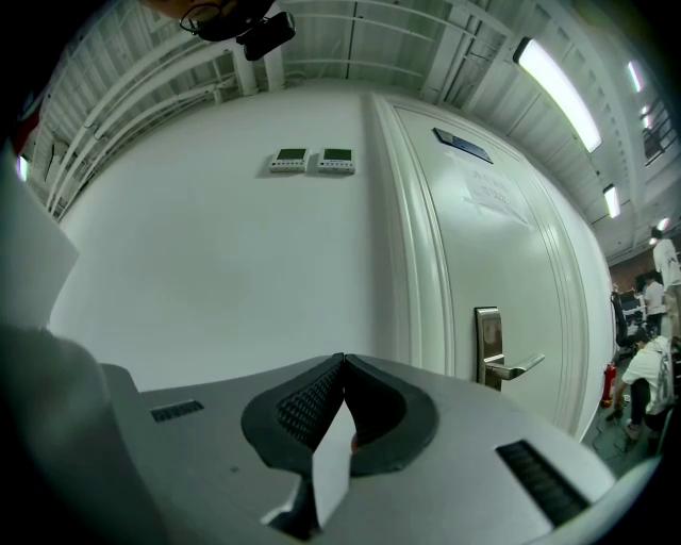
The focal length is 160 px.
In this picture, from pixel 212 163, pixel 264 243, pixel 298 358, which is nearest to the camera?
pixel 298 358

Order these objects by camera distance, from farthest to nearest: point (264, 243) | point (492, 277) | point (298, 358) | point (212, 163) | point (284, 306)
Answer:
point (212, 163)
point (492, 277)
point (264, 243)
point (284, 306)
point (298, 358)

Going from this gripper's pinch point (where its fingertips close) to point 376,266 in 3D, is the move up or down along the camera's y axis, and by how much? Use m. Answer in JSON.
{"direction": "up", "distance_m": 0.063}

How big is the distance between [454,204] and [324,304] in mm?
406

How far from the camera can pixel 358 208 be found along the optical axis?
0.310 metres

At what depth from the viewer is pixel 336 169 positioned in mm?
330

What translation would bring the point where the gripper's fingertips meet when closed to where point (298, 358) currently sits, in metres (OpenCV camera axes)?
(-0.059, 0.075, 0.112)

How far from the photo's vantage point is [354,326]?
240 millimetres

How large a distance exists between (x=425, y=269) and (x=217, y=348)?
382mm

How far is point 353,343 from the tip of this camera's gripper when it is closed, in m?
0.139

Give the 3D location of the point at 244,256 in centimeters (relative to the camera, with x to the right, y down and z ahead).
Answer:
(-17.5, -2.9, 26.0)

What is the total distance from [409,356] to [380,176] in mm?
380

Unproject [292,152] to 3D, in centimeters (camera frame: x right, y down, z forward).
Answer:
(-12.6, -29.8, 33.8)

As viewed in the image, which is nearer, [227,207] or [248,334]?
[248,334]

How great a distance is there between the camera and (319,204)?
0.305 meters

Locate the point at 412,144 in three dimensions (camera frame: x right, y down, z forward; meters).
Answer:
(0.232, -0.426, 0.426)

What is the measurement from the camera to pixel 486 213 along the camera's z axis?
35.9 centimetres

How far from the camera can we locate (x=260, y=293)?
24.3 centimetres

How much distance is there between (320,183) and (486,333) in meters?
0.467

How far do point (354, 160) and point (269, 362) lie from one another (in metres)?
0.447

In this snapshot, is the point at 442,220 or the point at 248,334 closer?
the point at 248,334

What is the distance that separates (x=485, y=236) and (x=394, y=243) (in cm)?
28.2

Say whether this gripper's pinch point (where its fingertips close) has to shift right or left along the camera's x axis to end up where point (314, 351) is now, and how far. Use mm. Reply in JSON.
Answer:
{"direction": "left", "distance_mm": 35}

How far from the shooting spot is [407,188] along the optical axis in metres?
0.326

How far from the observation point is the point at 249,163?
336mm

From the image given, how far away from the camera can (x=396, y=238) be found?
0.919 feet

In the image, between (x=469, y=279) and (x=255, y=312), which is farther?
(x=469, y=279)
